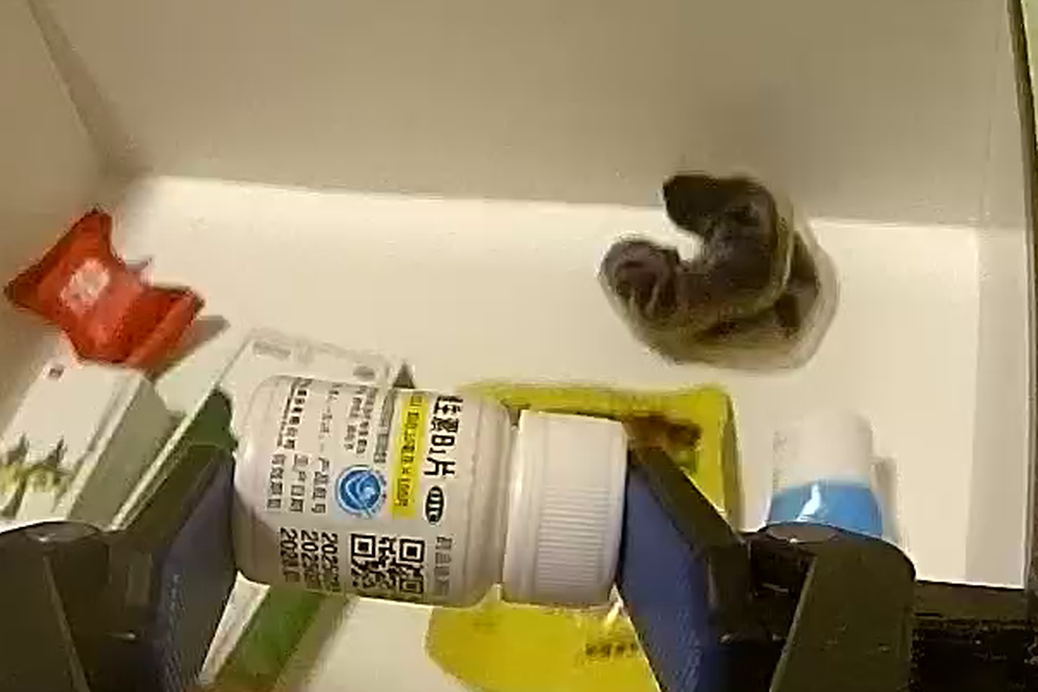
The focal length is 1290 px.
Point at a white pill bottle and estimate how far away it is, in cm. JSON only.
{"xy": [365, 488], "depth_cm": 13.0}
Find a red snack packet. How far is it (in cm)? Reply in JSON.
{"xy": [117, 317], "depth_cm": 42.1}
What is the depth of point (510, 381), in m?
0.396
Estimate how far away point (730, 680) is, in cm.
9.7
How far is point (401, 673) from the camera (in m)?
0.325
